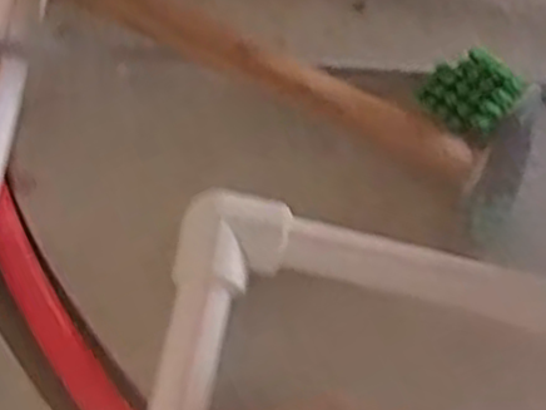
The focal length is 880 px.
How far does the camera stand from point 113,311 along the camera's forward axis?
0.45 metres

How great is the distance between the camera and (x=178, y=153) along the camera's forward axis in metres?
0.48

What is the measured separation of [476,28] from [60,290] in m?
0.28

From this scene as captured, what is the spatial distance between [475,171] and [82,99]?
0.691 feet

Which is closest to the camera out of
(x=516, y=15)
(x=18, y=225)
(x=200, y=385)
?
(x=200, y=385)

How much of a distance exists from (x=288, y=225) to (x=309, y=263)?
0.86 inches

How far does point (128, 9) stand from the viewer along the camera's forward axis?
0.45 metres

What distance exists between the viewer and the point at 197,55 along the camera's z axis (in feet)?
1.51

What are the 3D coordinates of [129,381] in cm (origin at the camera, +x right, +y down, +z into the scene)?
(-7.3, 9.0, 44.0)

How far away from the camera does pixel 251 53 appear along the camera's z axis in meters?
0.46

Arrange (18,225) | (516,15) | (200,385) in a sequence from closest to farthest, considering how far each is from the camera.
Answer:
(200,385), (18,225), (516,15)

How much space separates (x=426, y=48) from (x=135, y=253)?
20.4 cm

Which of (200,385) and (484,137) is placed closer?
(200,385)

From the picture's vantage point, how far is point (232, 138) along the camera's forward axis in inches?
19.27

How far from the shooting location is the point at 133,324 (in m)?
0.45

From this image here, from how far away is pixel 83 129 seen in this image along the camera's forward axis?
0.47 m

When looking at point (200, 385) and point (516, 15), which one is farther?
point (516, 15)

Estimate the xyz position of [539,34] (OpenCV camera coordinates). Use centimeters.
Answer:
(14.6, -9.5, 51.7)

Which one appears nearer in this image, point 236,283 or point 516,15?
point 236,283

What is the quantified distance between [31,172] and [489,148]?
0.784 ft

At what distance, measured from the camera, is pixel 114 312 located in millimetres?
452

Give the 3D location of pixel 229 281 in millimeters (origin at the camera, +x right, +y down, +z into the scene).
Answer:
(-21, 37, 421)

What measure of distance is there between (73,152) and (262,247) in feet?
0.40
